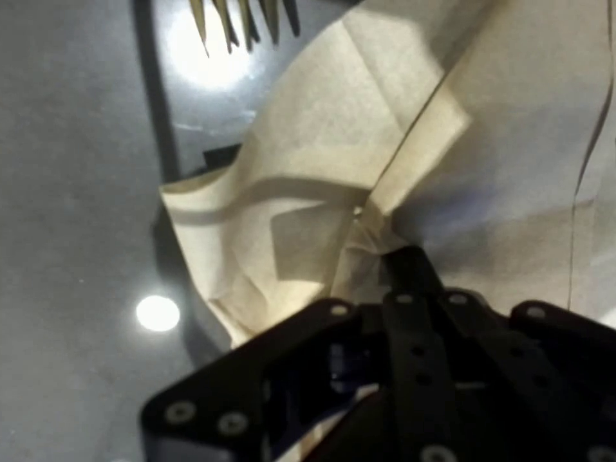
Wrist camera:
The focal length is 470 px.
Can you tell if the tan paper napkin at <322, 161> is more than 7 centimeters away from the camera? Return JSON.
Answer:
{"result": true}
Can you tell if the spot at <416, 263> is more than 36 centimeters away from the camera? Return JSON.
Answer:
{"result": false}
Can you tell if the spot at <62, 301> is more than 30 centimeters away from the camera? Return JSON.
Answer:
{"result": false}
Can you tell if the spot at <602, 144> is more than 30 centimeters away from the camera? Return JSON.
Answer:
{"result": false}
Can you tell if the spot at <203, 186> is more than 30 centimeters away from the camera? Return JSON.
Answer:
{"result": false}
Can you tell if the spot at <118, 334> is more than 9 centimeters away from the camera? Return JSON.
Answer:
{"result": true}
